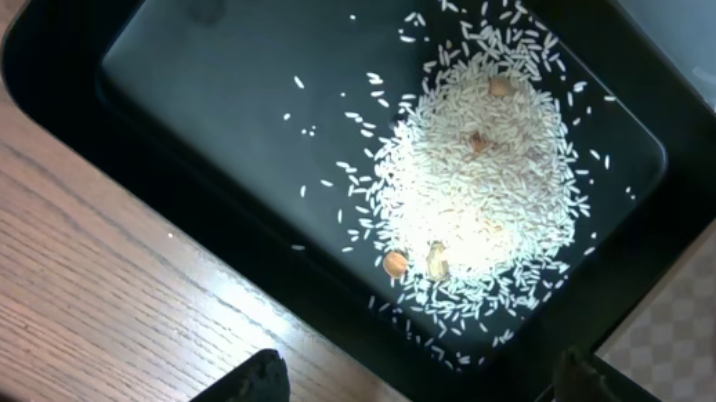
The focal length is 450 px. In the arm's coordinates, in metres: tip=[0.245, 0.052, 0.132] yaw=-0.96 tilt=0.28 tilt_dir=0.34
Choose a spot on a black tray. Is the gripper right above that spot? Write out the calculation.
Black tray: pixel (85, 3)
Going straight down, the gripper lands at: (395, 228)
Error right in the picture: about -0.131 m
Error up in the picture: about 0.101 m
Picture right, in the arm's axes = (cos(yaw), sin(yaw)) = (cos(-0.96), sin(-0.96)) = (0.574, -0.819)
Picture up, in the arm's axes = (-sin(yaw), cos(yaw)) = (0.819, 0.574)
Move = error right * picture right + error up * picture up = -0.131 * (0.574, -0.819) + 0.101 * (0.819, 0.574) = (0.008, 0.165) m
New position = tip + move = (0.245, 0.052) + (0.008, 0.165) = (0.253, 0.217) m
Length of the move = sqrt(0.008^2 + 0.165^2) = 0.165 m
Lined up (within 0.02 m)? 0.165 >= 0.02, so no
